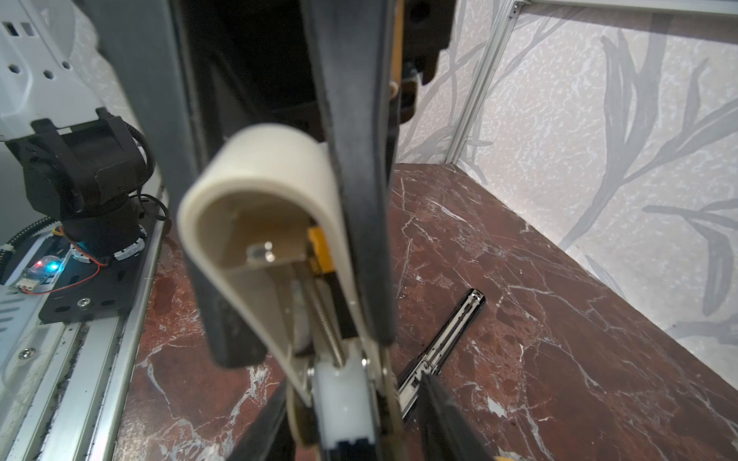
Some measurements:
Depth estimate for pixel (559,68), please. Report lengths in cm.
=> 59.3 cm
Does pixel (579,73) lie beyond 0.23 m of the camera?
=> yes
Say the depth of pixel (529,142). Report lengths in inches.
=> 26.0 in
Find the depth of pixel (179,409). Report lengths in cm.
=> 22.1 cm
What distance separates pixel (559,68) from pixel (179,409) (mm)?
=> 823 mm
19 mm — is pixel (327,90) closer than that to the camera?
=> no
